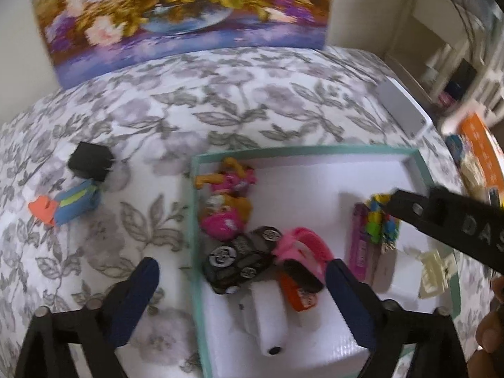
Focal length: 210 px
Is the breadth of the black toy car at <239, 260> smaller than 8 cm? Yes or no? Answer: yes
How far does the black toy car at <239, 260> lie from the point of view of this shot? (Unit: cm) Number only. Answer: 15.4
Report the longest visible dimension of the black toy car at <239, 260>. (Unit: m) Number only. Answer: 0.070
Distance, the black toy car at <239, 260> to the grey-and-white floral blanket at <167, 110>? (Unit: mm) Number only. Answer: 223
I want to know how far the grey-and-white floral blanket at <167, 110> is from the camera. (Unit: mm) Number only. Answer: 265
